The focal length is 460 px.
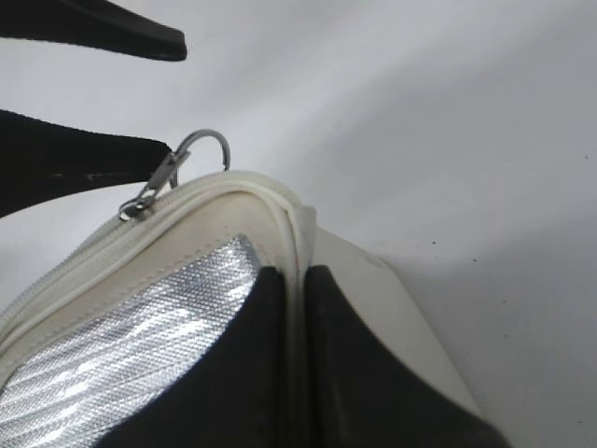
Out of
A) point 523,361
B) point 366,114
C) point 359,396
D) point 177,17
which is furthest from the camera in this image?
point 177,17

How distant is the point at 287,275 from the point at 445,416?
2.41 inches

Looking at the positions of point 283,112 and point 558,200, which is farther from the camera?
point 283,112

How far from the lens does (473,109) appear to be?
262 mm

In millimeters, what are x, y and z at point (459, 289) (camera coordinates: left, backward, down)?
(-81, -235, 42)

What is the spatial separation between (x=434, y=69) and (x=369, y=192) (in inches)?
3.37

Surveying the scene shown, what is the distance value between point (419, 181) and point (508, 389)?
0.375 feet

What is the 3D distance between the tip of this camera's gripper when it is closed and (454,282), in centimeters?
14.2

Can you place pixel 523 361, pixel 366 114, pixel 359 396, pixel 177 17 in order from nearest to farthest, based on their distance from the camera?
pixel 359 396 < pixel 523 361 < pixel 366 114 < pixel 177 17

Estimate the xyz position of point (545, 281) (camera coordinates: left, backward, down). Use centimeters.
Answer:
(-11.5, -21.7, 3.5)

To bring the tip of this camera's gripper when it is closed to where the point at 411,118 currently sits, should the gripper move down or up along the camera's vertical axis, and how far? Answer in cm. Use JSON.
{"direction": "up", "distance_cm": 7.9}

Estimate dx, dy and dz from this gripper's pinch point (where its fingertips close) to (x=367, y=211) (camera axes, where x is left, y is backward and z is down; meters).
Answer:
(-0.041, -0.151, -0.023)

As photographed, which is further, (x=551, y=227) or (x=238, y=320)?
(x=551, y=227)

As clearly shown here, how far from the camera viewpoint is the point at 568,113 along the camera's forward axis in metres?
0.237

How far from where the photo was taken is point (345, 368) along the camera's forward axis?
0.241 ft

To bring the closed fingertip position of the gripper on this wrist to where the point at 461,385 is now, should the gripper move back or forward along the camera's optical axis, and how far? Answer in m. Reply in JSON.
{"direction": "forward", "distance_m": 0.097}

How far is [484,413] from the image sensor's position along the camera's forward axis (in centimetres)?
21.2

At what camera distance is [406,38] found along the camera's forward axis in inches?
11.76

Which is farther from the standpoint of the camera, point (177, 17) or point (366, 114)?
point (177, 17)

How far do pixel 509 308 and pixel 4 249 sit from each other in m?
0.437

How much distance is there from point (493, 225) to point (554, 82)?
8.4 cm

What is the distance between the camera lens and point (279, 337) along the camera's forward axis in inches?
3.54

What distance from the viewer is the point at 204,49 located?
1.285 feet

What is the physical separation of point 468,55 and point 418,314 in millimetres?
155

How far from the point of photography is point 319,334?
3.38 inches

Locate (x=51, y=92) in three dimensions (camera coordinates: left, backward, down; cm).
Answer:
(26.2, -48.6, -12.0)

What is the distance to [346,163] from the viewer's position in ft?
0.950
